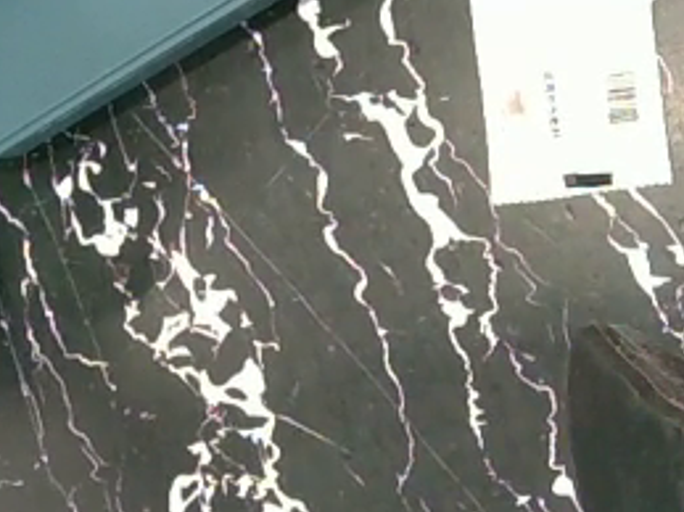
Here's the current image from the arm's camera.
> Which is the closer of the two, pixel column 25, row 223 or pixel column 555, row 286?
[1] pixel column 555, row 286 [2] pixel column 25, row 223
[1]
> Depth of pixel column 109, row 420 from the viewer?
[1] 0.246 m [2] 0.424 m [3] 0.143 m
[2]
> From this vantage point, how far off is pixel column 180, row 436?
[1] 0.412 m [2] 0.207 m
[1]
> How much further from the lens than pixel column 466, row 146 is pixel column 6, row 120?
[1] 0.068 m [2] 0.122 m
[1]
